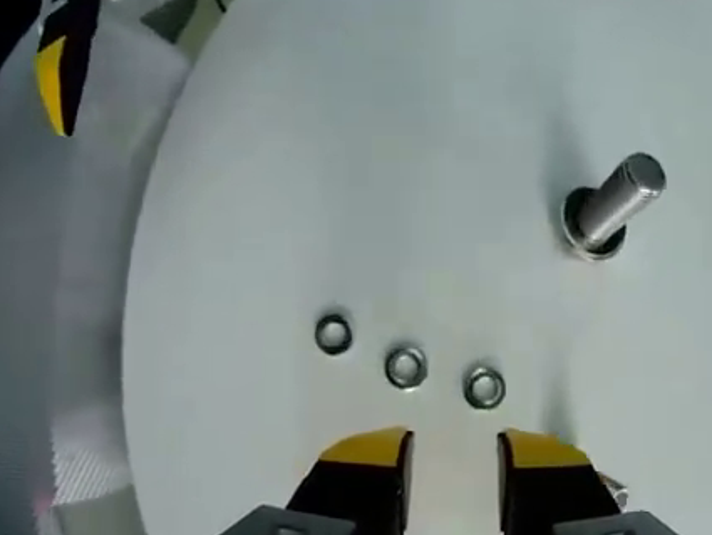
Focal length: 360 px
Measured from the camera, the spot at pixel [684, 84] is 16.5 cm away.
The spot at pixel [436, 368] lies at roughly 15.4 cm from the camera.
In this image, the depth of the spot at pixel [369, 27] is roughly 22.8 cm.
The camera sees the spot at pixel [180, 205] at a depth of 21.3 cm.
The spot at pixel [520, 244] sits 16.1 cm from the camera.
The distance from the spot at pixel [411, 156] to the spot at pixel [436, 368] is 11.1 cm.
Between the spot at pixel [411, 156] and the spot at pixel [181, 145], the more distant from the lens is the spot at pixel [181, 145].
Straight-line distance, the spot at pixel [369, 27] to the spot at pixel [180, 205]: 18.5 cm.
